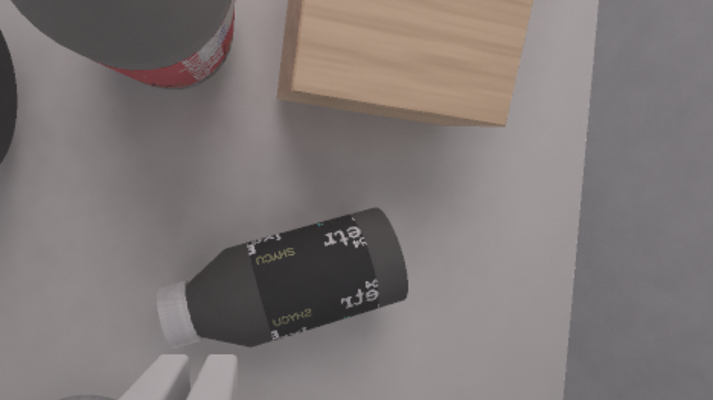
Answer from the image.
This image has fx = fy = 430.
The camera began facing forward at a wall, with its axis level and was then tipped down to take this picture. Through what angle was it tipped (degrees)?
71°
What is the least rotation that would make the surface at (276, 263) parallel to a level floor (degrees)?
45°
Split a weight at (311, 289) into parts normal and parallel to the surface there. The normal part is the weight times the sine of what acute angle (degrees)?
82°
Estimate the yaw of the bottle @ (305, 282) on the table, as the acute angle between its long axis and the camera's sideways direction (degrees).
12°
